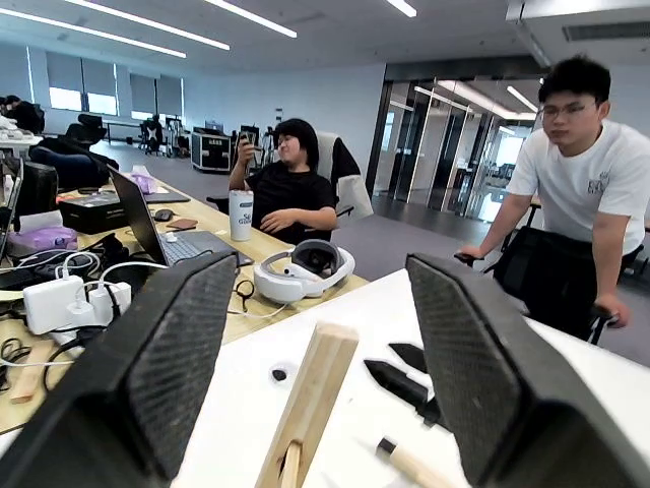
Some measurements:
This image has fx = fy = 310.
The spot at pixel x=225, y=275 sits 9 cm from the camera.
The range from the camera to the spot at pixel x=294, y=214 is 121 cm.
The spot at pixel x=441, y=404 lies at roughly 8 cm from the camera.
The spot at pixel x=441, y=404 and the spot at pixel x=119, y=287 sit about 59 cm from each other.
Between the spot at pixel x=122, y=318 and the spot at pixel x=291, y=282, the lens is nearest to the spot at pixel x=122, y=318.
